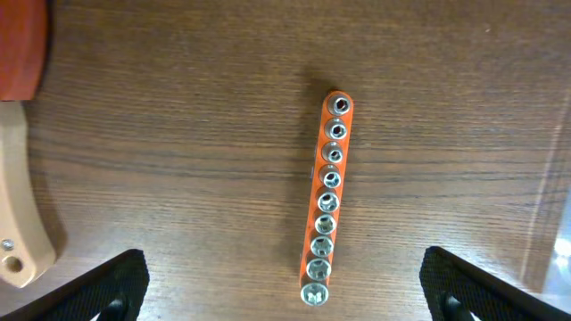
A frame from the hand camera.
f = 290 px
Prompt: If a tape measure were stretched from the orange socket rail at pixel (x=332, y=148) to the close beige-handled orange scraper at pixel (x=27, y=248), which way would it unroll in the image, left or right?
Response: Left

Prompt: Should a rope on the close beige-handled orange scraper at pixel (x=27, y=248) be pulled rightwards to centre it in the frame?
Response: Yes

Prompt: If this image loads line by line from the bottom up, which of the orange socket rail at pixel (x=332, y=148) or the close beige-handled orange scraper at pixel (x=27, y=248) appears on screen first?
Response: The close beige-handled orange scraper

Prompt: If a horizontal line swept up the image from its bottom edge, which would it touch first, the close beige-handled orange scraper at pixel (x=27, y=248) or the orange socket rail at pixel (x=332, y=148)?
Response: The close beige-handled orange scraper

